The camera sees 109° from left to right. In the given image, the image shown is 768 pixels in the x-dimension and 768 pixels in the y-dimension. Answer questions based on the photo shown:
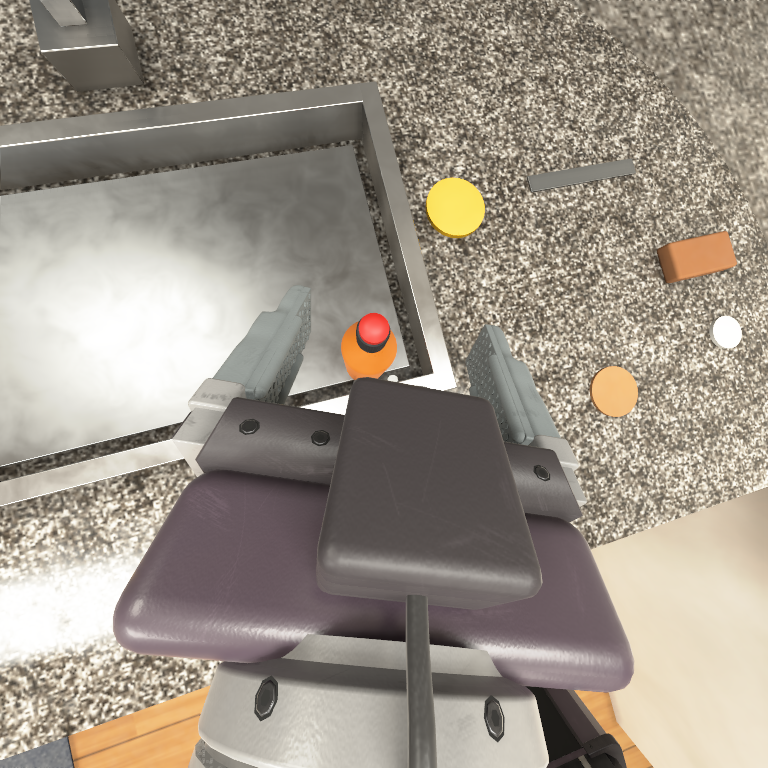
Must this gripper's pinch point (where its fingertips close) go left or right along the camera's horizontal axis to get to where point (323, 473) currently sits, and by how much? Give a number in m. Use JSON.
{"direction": "left", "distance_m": 0.020}

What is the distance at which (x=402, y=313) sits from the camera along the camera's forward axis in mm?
453

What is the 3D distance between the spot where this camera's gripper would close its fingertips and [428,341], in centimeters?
24.7

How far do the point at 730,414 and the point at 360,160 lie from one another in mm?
820

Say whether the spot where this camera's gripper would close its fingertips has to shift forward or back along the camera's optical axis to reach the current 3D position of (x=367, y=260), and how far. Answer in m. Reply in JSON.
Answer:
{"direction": "forward", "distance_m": 0.282}

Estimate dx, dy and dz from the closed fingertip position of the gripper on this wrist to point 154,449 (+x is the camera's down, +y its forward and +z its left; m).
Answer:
(0.117, 0.192, 0.301)

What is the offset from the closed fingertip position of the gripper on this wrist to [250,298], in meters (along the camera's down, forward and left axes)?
(-0.099, 0.260, 0.211)

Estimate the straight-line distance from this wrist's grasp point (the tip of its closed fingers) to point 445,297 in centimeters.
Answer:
34.4

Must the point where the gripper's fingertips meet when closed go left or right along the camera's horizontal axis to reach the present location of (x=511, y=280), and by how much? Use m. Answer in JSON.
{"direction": "right", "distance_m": 0.219}

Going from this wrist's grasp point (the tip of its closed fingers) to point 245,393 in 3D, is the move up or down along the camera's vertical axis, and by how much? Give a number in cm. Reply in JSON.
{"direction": "down", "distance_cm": 3.6}

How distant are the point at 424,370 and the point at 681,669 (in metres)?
1.557

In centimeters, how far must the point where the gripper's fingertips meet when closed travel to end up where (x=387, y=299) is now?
30.1

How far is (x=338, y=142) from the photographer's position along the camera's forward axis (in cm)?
46.0

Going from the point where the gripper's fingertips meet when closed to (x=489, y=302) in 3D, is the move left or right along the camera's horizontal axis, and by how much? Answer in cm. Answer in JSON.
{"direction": "right", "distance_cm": 17.7}

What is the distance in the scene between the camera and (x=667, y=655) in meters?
1.017

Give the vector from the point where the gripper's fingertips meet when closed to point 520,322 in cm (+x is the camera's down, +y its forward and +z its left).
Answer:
(-7.6, 32.0, -23.3)

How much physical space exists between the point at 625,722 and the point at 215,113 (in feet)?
8.792

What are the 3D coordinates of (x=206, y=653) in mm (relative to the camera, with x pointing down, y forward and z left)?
(42, 43, 28)

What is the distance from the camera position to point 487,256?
0.475 metres

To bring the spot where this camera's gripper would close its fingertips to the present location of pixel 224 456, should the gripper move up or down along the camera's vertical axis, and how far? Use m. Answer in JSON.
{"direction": "down", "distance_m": 0.049}
